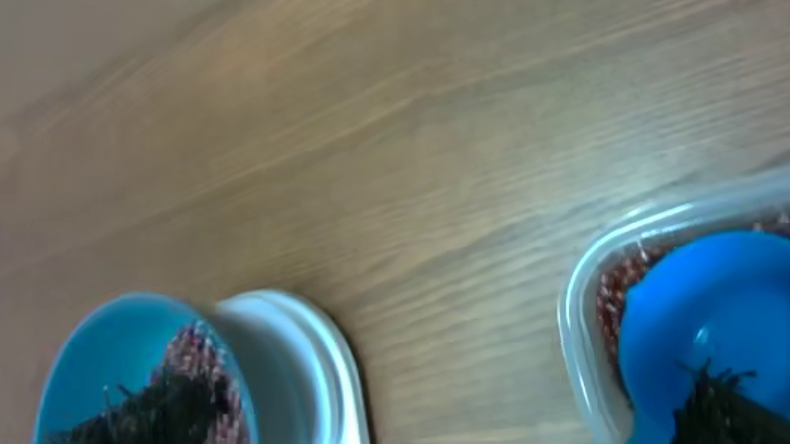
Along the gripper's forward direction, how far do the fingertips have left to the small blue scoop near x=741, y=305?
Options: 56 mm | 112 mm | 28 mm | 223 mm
112 mm
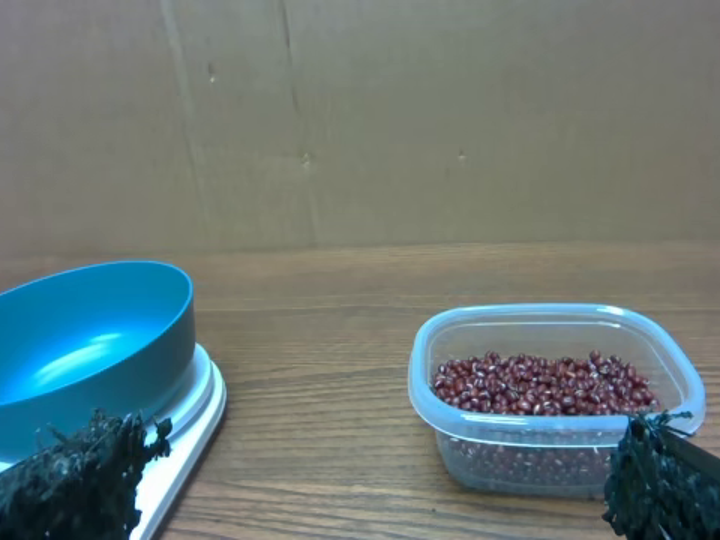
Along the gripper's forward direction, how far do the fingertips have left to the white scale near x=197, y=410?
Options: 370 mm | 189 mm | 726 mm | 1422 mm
189 mm
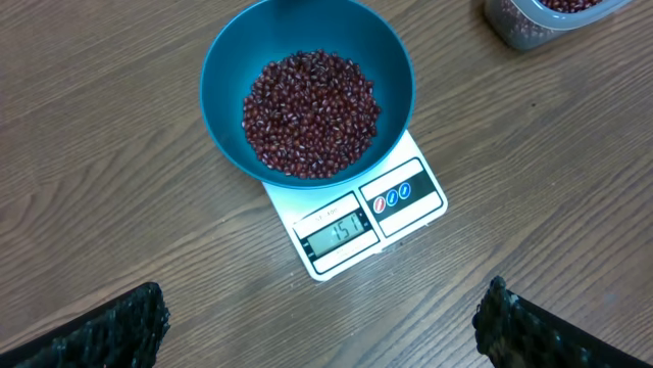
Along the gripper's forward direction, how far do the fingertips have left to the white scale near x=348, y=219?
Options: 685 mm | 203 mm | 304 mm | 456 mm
203 mm
